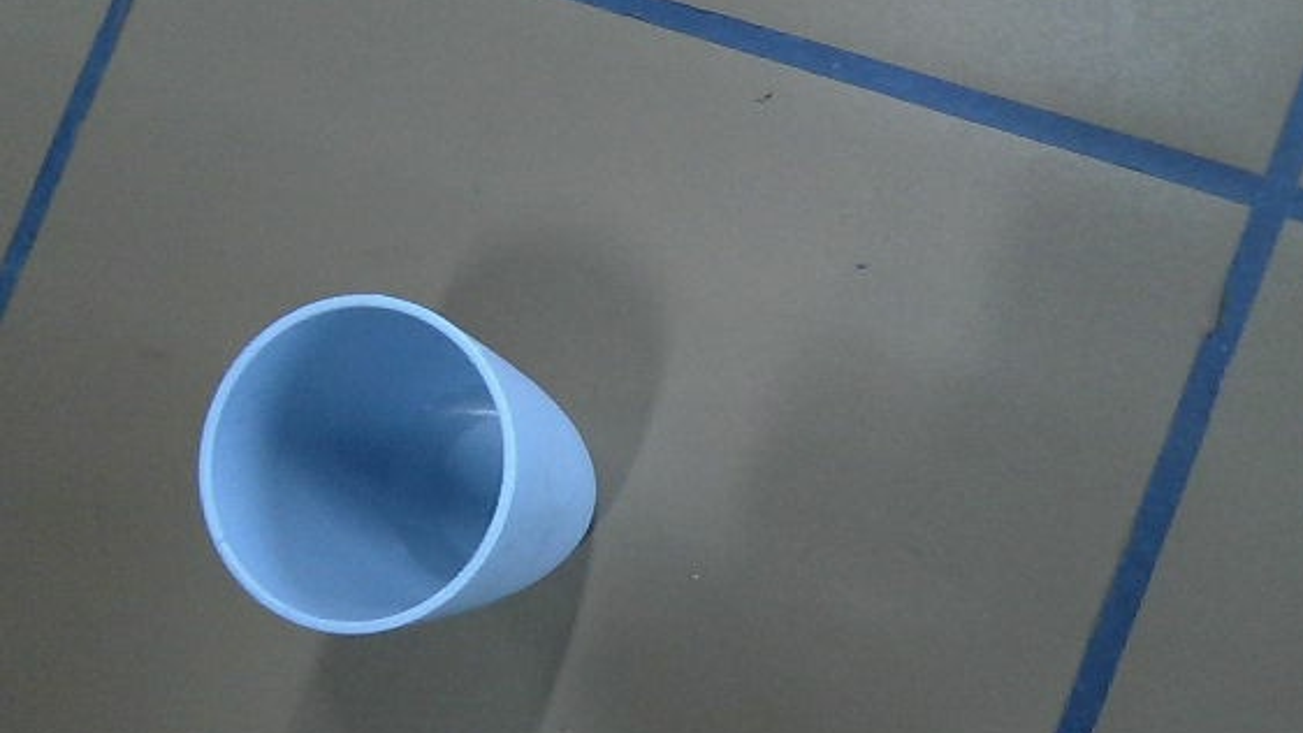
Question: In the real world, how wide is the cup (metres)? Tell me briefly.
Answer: Something like 0.087 m.

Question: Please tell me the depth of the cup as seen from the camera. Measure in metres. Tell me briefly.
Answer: Close to 0.332 m.

